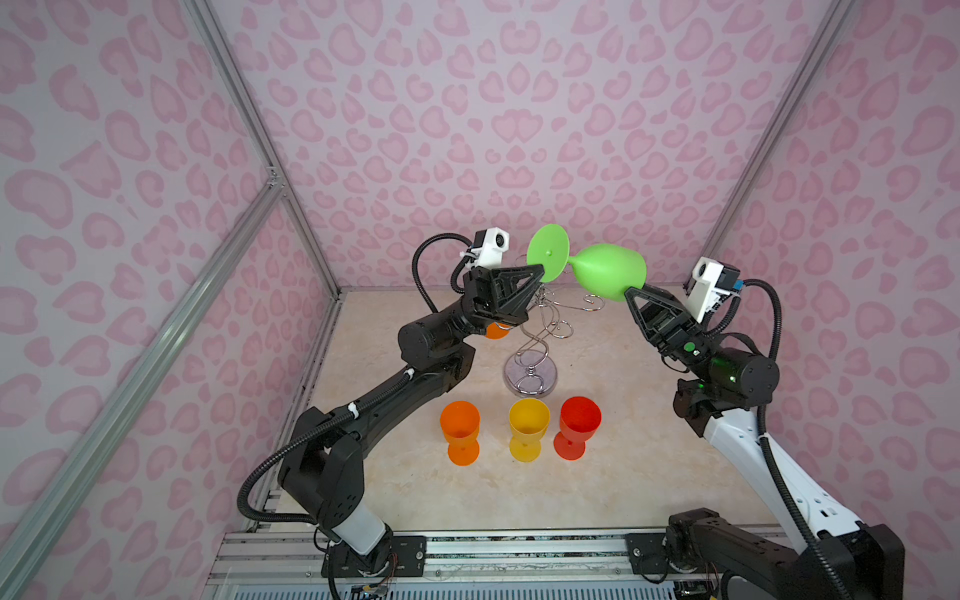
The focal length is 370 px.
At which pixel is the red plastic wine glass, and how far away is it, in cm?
(580, 416), 79.1 cm
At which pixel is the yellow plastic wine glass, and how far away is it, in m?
(529, 421), 0.830 m
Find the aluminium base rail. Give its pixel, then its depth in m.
(539, 566), 0.739 m
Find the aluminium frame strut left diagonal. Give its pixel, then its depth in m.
(116, 414), 0.525 m
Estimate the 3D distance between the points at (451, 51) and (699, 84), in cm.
54.2
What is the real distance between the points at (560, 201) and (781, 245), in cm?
54.3
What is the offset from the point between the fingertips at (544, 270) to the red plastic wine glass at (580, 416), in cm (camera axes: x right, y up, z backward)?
11.8, -27.0, -30.3
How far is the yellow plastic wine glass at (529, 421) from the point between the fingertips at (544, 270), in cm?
44.8
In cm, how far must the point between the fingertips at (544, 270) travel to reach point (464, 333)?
15.9
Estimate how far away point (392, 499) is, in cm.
82.5
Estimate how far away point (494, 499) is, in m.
0.822
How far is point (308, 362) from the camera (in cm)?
110.2
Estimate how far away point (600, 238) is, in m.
1.127
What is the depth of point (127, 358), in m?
0.584
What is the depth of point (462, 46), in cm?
77.2
